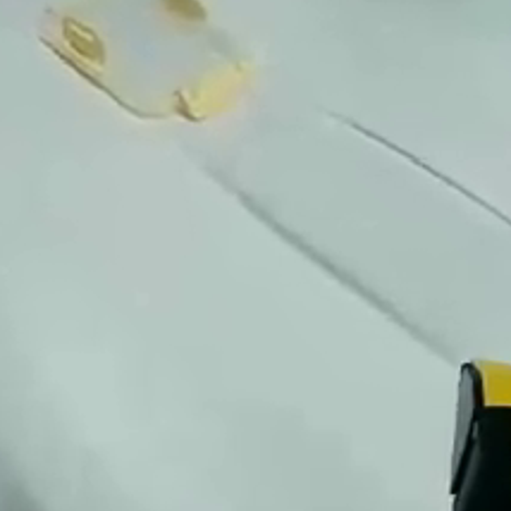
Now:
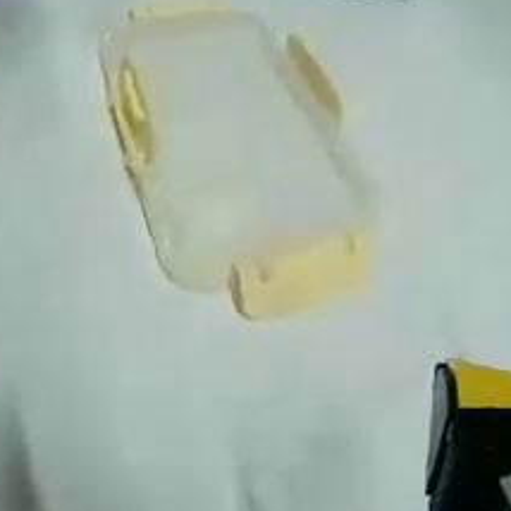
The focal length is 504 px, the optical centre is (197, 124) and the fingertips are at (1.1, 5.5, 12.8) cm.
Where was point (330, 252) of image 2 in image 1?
[228, 72]
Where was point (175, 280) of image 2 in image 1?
[138, 114]
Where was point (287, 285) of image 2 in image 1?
[210, 94]
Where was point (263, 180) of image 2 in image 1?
[172, 59]
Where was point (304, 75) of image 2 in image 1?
[173, 7]
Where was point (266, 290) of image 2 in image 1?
[198, 98]
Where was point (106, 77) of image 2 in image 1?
[48, 43]
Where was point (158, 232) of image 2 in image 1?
[120, 93]
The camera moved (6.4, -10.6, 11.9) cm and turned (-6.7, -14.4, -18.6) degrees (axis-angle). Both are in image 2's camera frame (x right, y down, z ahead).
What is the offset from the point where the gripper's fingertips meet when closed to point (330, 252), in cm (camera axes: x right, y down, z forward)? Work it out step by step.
Same point in image 1: (228, 72)
Lens distortion: small
Corrected for the turn = (228, 72) rotated by (6.7, 14.4, 18.6) degrees = (386, 43)
Shift in y = 43 − 252 = -209 px
Pixels from centre = 43 − 124 = -81 px
Depth = (focal length × move down − pixels from centre × move ahead) / shift = (504 × (-10.6) − (-81) × 11.9) / (-209) = (-5342.4 − (-963.9)) / (-209) = -4378.5 / (-209) = 20.9 cm
Right of the camera ≈ 5.8 cm
Down from the camera ≈ 5.6 cm
From the fingertips = (right, down, depth) − fingertips = (5.8, 5.6, 20.9) − (1.1, 5.5, 12.8) = (4.7, 0.1, 8.1) cm
Between the fingers? no
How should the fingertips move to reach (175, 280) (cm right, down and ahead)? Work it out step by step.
Same point in image 1: (138, 114)
Lens distortion: small
Corrected for the turn = (138, 114) rotated by (6.7, 14.4, 18.6) degrees = (279, 57)
Shift in y = 57 − 280 = -223 px
Pixels from centre = 57 − 124 = -67 px
Depth = (focal length × move down − pixels from centre × move ahead) / shift = (504 × (-10.6) − (-67) × 11.9) / (-223) = (-5342.4 − (-797.3)) / (-223) = -4545.1 / (-223) = 20.4 cm
Right of the camera ≈ -0.9 cm
Down from the camera ≈ 6.6 cm
From the fingertips = (right, down, depth) − fingertips = (-0.9, 6.6, 20.4) − (1.1, 5.5, 12.8) = (-2.0, 1.1, 7.6) cm
Between the fingers? no
